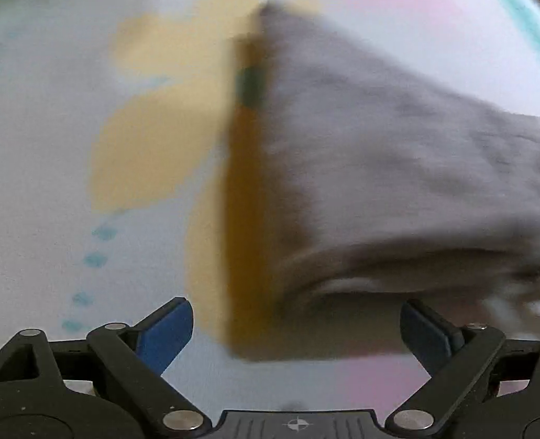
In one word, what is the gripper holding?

Nothing

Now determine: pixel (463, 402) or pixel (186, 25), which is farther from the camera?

Pixel (186, 25) is further.

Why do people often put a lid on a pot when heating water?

A lid keeps heat in, so the water boils faster.

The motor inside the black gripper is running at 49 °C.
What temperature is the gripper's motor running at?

The gripper's motor is running at 49 °C.

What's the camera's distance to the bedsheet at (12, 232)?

Estimated at 6.7 inches.

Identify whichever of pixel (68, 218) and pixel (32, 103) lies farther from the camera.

Pixel (32, 103), it's more distant.

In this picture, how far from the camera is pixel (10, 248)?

Pixel (10, 248) sits about 6.5 inches away.

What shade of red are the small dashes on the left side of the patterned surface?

The small dashes are teal, not red.

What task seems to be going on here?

Handling a grey cloth

